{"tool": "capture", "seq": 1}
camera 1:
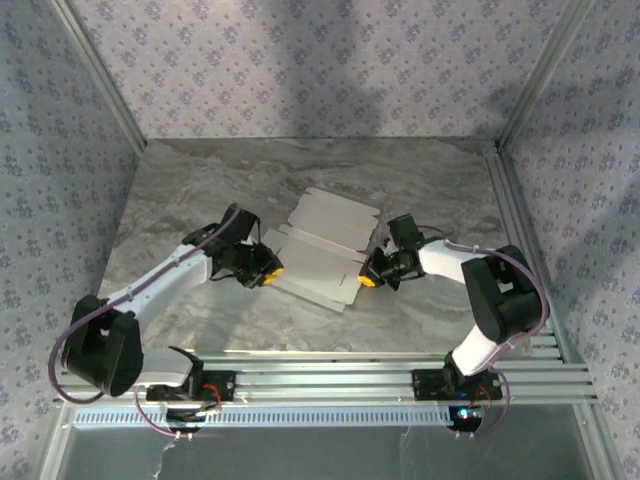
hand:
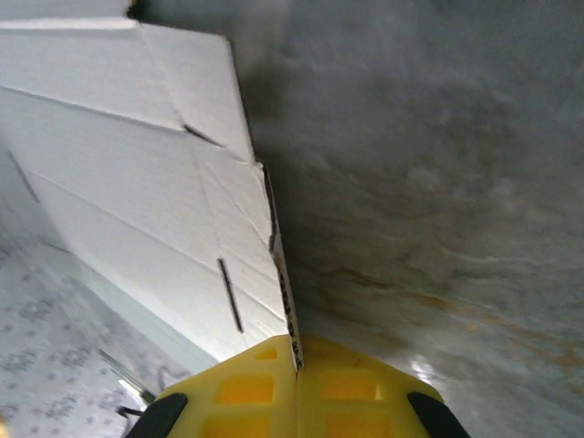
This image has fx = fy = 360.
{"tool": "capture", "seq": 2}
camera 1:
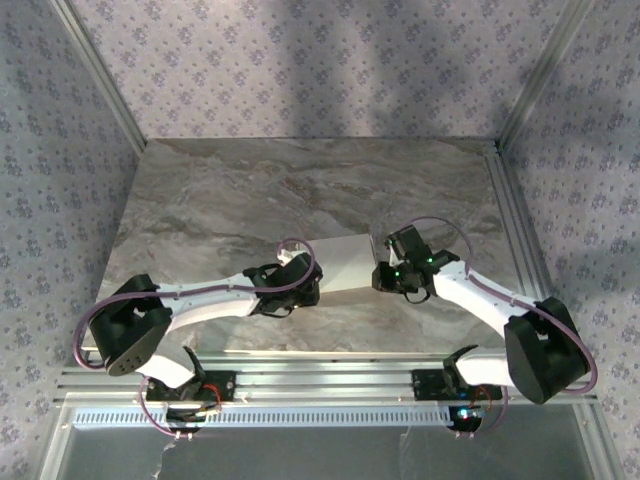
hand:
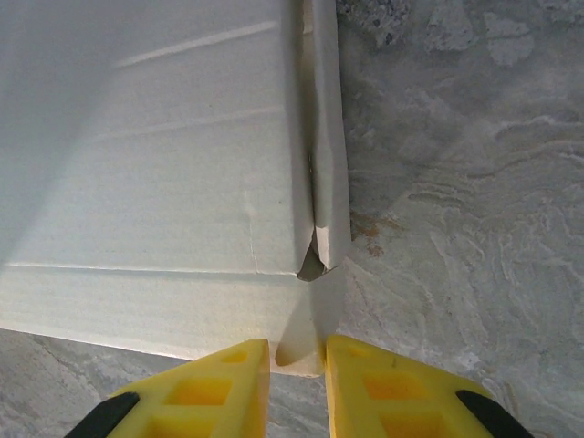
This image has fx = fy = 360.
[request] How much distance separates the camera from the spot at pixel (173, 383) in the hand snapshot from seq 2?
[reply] 69 millimeters
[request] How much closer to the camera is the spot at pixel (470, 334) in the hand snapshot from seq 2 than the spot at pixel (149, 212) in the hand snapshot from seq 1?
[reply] 21 millimeters
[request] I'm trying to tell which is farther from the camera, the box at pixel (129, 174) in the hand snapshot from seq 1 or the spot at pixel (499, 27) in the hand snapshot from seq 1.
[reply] the box at pixel (129, 174) in the hand snapshot from seq 1
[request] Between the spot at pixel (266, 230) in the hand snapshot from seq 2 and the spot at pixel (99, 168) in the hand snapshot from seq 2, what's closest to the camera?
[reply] the spot at pixel (266, 230) in the hand snapshot from seq 2
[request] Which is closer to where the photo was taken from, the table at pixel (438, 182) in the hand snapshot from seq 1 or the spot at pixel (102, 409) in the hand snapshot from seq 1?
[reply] the table at pixel (438, 182) in the hand snapshot from seq 1
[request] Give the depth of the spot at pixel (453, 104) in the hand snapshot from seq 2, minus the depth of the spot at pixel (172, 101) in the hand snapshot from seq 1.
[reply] 20 millimeters
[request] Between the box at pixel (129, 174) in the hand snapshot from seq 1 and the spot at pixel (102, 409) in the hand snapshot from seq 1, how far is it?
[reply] 748 millimeters
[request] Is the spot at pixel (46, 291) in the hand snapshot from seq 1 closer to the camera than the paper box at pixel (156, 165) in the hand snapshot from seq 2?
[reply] no
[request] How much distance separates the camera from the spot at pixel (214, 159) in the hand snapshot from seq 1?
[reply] 92 millimeters
